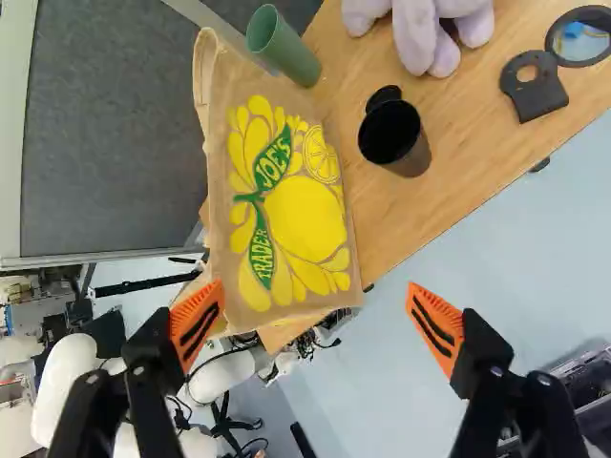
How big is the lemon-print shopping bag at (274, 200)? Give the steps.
Physical size ≈ 38.6 cm
Opposite edges: (255, 65), (291, 316)
Size in pixels = √((291 − 255)² + (316 − 65)²) = 254 px
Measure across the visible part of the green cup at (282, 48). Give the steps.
Physical size ≈ 8.4 cm
Opposite edges: (268, 61), (298, 35)
Size in pixels = √((298 − 268)² + (61 − 35)²) = 40 px
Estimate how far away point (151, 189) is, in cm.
73.5
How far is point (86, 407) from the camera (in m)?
0.088
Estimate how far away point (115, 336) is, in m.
3.384
